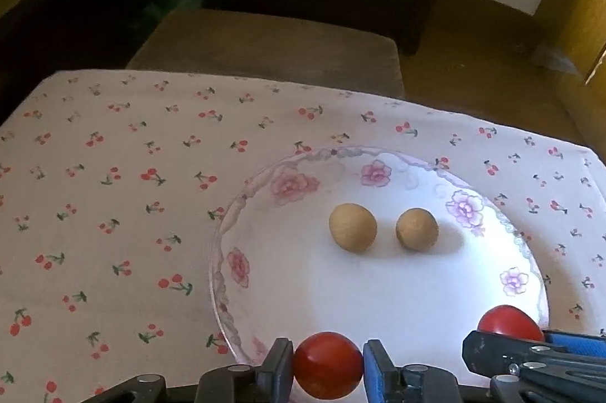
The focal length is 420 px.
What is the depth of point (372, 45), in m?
0.433
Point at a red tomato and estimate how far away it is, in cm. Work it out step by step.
Pixel: (328, 365)
Endpoints: (303, 341), (352, 390)
Size in the image = √((352 − 303)² + (390 − 341)²) = 69 px
Physical size ≈ 2.5 cm
Depth = focal length × physical size ÷ size in the image = 420 × 2.5 ÷ 69 = 15.2 cm
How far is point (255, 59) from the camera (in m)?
0.372
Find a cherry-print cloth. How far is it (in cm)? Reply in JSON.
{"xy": [56, 278], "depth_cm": 19.9}
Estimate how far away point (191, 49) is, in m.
0.366
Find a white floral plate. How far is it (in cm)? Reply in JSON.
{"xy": [279, 273], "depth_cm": 22.4}
